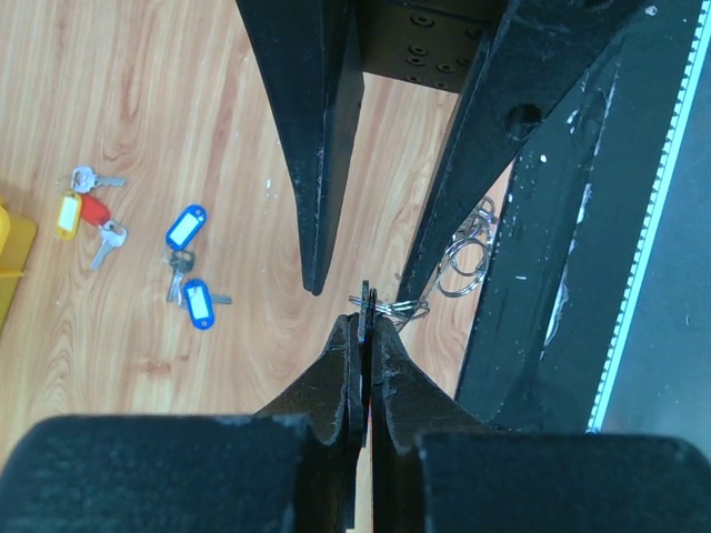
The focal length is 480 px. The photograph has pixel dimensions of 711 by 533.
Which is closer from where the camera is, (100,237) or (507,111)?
(507,111)

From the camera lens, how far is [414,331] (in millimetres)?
439

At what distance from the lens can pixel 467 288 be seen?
42.9 cm

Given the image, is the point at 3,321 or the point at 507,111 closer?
the point at 507,111

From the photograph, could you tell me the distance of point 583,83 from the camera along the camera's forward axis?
409mm

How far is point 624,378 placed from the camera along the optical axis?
0.415 m

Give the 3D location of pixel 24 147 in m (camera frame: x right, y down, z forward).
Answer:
(-0.323, -0.117, 0.476)

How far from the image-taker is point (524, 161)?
1.373ft

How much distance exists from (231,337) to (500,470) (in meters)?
0.450

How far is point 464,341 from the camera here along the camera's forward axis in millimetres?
434

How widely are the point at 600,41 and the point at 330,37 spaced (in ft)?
0.178

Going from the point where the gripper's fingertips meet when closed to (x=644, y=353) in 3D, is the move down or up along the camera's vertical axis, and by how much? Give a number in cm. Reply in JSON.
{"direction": "down", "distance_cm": 5.8}

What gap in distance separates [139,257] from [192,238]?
0.190ft

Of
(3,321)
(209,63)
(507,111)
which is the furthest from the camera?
(3,321)

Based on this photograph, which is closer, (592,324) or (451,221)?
(451,221)

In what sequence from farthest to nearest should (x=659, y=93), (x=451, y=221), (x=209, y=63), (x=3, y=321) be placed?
(x=3, y=321) > (x=209, y=63) > (x=659, y=93) > (x=451, y=221)

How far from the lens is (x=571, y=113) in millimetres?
412

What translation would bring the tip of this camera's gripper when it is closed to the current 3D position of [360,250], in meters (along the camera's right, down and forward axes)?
(0.001, -0.034, 0.292)

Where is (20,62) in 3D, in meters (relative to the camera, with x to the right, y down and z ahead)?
(-0.324, -0.197, 0.472)

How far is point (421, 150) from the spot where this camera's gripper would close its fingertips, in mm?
312

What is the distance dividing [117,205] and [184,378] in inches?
7.01

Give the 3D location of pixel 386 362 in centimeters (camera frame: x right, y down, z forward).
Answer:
(0.7, 2.1, 10.7)

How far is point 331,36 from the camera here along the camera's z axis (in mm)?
105

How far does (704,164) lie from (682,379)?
187 mm

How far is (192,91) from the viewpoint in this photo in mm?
453

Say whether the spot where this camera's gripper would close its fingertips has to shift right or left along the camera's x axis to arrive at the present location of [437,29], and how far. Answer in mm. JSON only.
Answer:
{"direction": "right", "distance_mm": 18}

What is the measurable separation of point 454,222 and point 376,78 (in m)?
0.337
